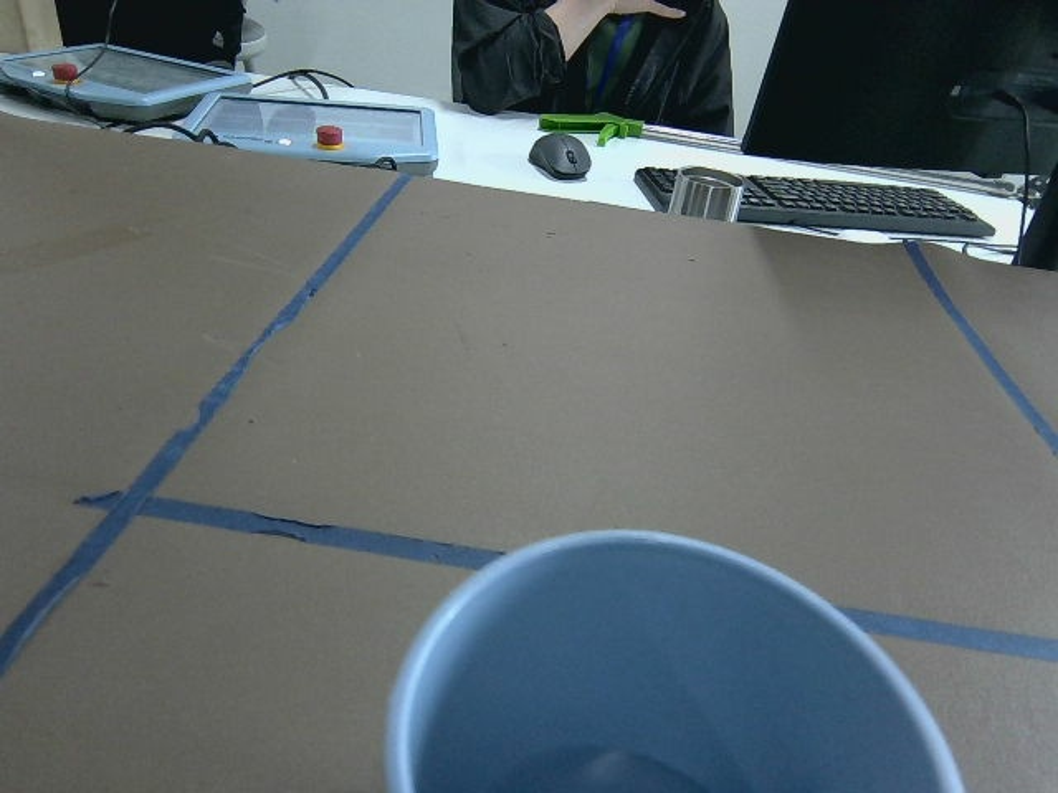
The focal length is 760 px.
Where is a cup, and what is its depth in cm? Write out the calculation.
Location: (706, 194)
Opposite edges: (674, 188), (739, 201)
Apparent span = sqrt((739 - 674)^2 + (201 - 188)^2) = 66 px
Real span ≈ 5.4 cm
Depth = focal length * real span / apparent span = 760 * 5.4 / 66 = 62.2 cm
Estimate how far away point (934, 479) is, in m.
0.35
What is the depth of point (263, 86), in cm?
110.5
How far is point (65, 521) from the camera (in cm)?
26.6
